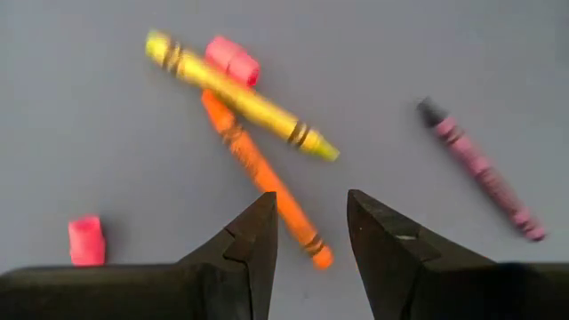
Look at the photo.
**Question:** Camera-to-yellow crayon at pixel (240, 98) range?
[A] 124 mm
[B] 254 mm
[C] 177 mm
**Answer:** A

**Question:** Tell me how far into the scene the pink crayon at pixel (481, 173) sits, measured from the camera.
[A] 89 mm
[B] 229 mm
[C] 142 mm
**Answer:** C

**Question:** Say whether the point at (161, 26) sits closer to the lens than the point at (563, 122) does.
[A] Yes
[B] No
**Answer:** A

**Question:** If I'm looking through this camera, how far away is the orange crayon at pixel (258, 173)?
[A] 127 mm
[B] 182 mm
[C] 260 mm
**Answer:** A

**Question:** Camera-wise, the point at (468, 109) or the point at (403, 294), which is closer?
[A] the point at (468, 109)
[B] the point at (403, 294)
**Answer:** B

